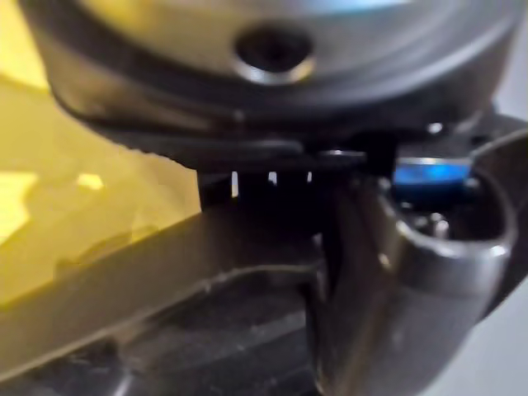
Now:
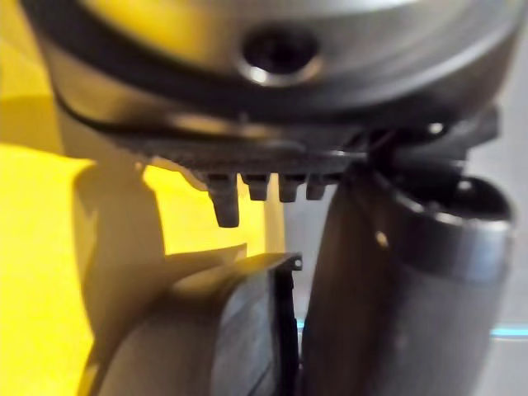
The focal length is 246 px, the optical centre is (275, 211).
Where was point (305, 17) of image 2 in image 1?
moved
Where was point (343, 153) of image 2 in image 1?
on the gripper
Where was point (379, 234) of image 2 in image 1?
on the gripper
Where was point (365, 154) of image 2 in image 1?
on the gripper
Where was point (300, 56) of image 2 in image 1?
on the gripper
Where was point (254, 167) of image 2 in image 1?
on the gripper
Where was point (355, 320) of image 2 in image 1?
on the gripper
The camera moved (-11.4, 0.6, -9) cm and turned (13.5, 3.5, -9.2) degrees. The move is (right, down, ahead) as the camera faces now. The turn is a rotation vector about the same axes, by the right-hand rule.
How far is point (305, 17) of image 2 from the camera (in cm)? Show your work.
Match in image 1: it moved, so can't triangulate
Depth ~ 3.6 cm
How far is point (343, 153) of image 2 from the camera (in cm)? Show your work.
Match in image 1: it moves with the camera, so can't triangulate
Depth ~ 5.5 cm
